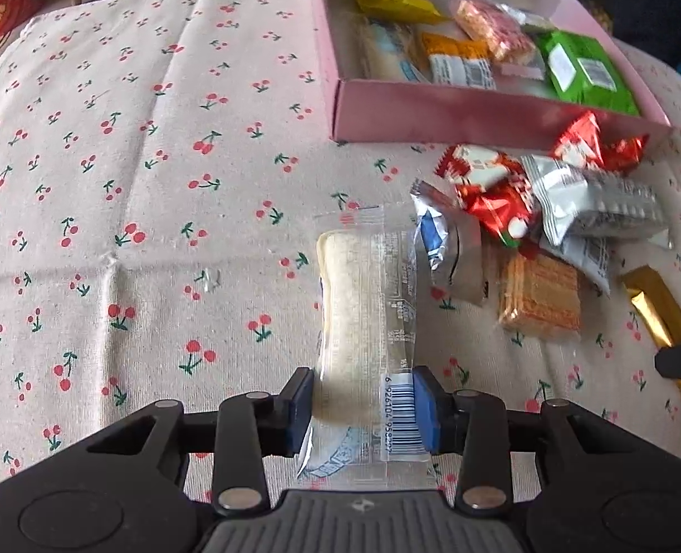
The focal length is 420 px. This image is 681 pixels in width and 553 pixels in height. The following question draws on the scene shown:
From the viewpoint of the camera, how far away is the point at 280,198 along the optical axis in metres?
0.204

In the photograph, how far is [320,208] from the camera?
0.203 m

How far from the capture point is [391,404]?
5.43 inches

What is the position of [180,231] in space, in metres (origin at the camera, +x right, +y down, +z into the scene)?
(-0.079, -0.022, 0.193)

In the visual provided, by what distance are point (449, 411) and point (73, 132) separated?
266mm

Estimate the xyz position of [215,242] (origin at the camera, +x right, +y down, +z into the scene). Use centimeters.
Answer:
(-6.0, -1.6, 19.2)

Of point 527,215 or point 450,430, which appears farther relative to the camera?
point 527,215

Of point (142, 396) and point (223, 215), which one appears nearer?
point (142, 396)

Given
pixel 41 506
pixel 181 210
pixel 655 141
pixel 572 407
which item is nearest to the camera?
pixel 41 506

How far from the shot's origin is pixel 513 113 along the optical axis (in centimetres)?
20.7

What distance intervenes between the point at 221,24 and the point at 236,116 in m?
0.113

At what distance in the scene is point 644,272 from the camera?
0.654 feet

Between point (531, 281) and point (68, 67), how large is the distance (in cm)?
35.4

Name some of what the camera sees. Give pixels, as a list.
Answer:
- clear-wrapped pastry [365,315]

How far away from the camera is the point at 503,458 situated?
7.0 centimetres

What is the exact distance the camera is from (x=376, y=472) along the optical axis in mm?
150

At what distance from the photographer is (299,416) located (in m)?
0.112

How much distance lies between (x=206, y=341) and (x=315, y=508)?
127mm
